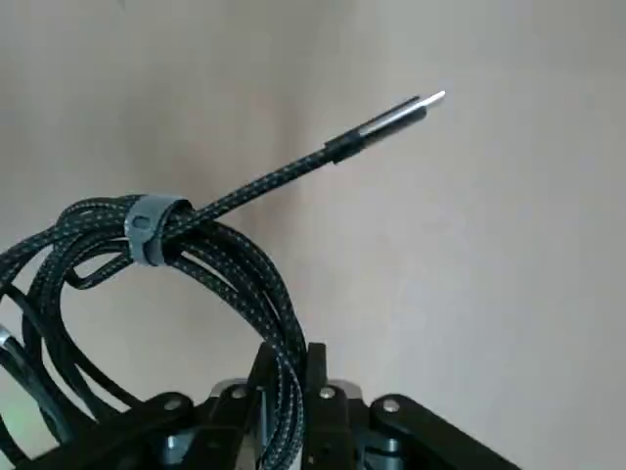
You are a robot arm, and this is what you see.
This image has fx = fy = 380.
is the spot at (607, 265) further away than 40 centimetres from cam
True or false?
false
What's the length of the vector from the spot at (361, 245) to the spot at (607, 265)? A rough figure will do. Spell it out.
twenty centimetres
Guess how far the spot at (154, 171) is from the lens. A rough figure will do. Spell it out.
thirty-two centimetres
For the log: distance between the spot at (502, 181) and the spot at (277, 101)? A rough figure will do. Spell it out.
nineteen centimetres
